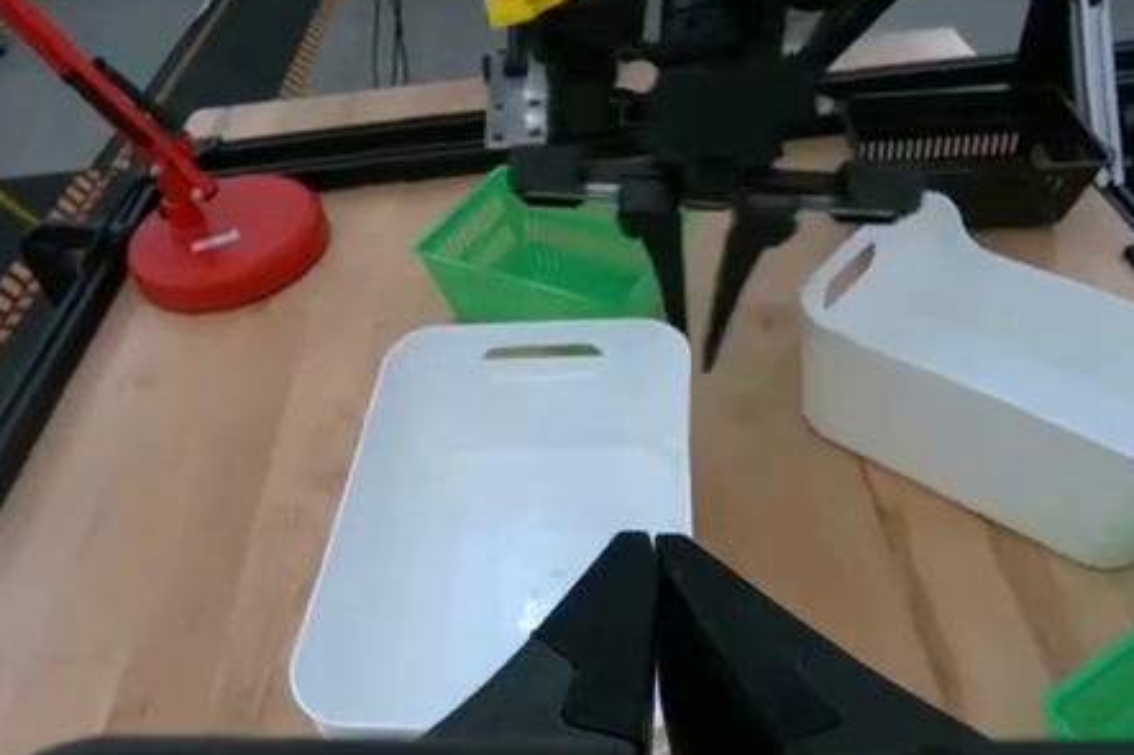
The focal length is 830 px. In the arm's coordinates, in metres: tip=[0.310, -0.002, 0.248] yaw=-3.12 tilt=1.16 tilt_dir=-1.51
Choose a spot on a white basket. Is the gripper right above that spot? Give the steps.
White basket: pixel (1055, 351)
Going straight down, the gripper lands: below the image
Gap right in the image ~ 0.236 m
Gap up in the image ~ 0.294 m
Image right, in the arm's axes = (cos(yaw), sin(yaw)) = (cos(-3.12), sin(-3.12)) = (-1.000, -0.022)
Image up, in the arm's axes = (-sin(yaw), cos(yaw)) = (0.022, -1.000)
Move = gap right * image right + gap up * image up = 0.236 * (-1.000, -0.022) + 0.294 * (0.022, -1.000) = (-0.230, -0.299) m
New position = tip + move = (0.310, -0.002) + (-0.230, -0.299) = (0.080, -0.301) m
Length of the move = sqrt((-0.230)**2 + (-0.299)**2) = 0.377 m
Lined up (within 0.02 m)? 0.377 >= 0.02, so no
